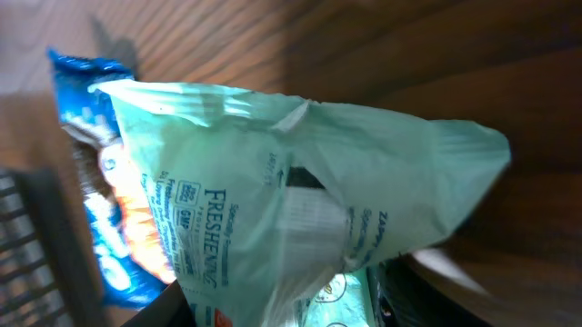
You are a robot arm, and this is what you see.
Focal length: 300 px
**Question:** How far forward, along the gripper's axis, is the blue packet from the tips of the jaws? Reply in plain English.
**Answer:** 7.5 cm from the fingertips.

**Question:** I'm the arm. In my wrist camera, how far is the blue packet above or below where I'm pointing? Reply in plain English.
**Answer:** 9.0 cm down in the tool frame.

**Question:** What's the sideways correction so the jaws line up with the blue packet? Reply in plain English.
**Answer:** It comes to 10.7 cm to the left.

